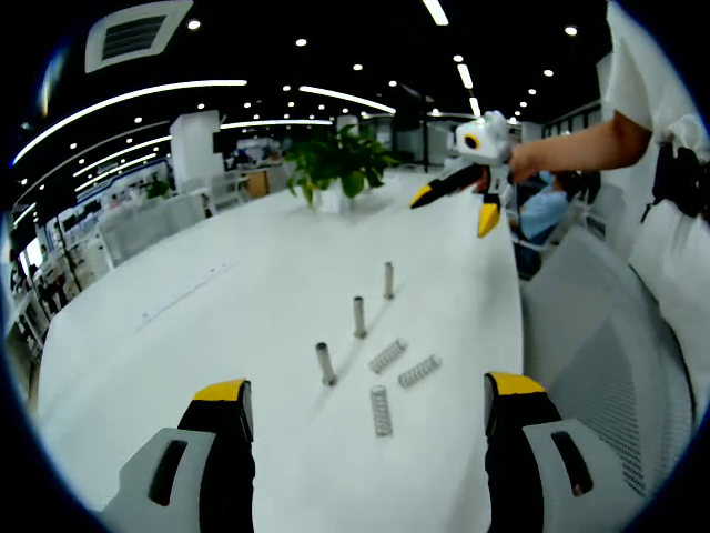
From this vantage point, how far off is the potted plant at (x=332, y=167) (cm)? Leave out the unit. 66.8
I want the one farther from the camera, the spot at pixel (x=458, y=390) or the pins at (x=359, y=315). pins at (x=359, y=315)
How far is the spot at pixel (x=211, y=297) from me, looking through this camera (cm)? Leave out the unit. 37.3
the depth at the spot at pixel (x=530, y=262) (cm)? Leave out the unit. 99.7
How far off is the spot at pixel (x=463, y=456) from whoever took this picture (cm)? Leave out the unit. 14.6
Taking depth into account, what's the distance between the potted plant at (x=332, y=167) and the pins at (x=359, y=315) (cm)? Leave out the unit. 55.0
